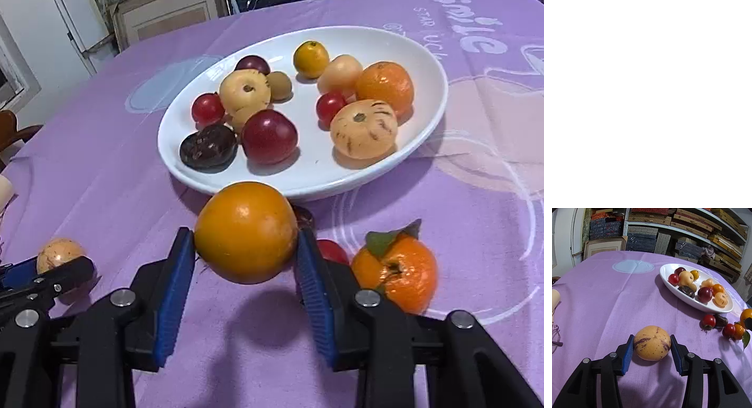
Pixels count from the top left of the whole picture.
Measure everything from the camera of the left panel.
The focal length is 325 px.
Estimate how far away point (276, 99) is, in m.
0.309
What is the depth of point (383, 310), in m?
0.067
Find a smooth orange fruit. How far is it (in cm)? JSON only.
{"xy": [246, 232], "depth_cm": 10.7}
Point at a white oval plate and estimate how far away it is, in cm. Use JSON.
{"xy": [423, 126], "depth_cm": 19.7}
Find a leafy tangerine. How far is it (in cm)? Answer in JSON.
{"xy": [399, 277], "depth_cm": 12.2}
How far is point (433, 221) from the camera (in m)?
0.173
